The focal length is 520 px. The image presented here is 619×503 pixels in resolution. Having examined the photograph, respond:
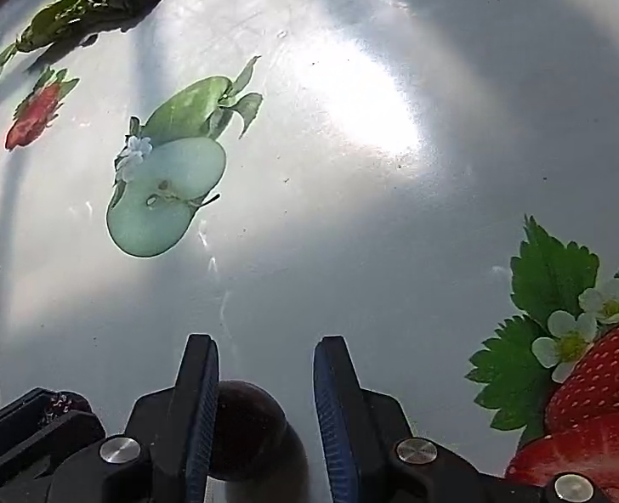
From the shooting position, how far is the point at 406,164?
155 millimetres

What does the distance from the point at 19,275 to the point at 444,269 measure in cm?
19.8

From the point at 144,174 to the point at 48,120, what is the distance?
0.433ft

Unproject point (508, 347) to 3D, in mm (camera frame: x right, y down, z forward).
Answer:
(48, 23, 117)

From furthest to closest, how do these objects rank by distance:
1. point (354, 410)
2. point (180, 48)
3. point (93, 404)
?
point (180, 48)
point (93, 404)
point (354, 410)

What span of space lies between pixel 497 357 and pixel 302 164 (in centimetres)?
9.2

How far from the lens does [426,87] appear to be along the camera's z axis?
16.5 centimetres

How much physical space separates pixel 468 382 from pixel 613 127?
81 millimetres

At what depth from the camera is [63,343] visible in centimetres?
18.8

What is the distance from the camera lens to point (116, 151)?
0.232 m

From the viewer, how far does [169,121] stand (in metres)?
0.225

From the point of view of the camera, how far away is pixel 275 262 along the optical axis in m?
0.161

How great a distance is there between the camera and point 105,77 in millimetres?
279

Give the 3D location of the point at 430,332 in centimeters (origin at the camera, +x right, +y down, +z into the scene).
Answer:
(3.1, 2.1, 12.8)

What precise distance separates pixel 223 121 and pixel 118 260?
0.230 ft

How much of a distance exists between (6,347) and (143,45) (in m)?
0.184

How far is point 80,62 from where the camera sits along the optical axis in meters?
0.313

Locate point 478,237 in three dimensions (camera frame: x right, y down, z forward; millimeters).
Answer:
(45, -3, 134)

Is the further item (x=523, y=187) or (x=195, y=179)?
(x=195, y=179)

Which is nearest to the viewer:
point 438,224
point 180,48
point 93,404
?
point 438,224

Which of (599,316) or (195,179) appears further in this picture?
(195,179)

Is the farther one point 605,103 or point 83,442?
point 83,442

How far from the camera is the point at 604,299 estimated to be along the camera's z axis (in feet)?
0.362
